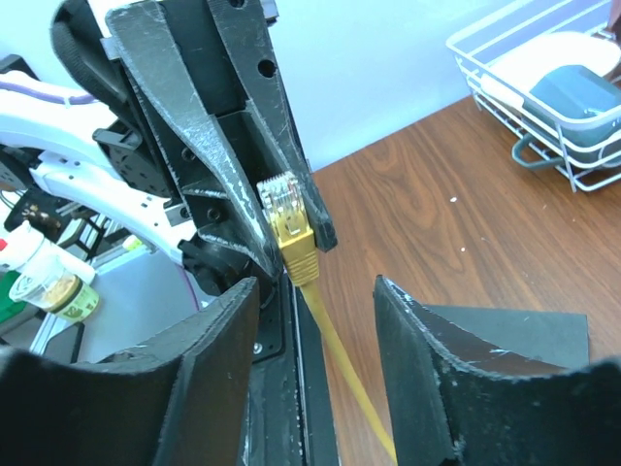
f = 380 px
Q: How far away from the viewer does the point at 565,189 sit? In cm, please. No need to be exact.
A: 44 cm.
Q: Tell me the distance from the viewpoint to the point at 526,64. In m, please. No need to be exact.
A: 0.52 m.
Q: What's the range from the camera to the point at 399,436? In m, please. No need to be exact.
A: 0.10 m.
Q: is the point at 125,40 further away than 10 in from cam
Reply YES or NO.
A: NO.
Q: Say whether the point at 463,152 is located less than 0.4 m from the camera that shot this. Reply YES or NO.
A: NO.
